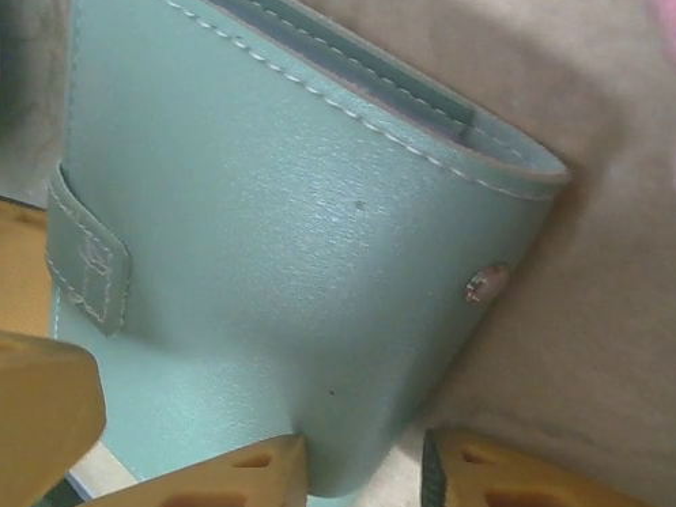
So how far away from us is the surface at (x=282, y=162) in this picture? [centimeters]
7.1cm
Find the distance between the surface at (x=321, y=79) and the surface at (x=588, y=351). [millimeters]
49mm
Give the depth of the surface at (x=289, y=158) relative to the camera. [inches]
2.7in
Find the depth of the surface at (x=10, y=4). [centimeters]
14.3cm
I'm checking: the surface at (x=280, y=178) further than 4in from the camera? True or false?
False
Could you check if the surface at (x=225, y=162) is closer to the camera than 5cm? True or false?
False
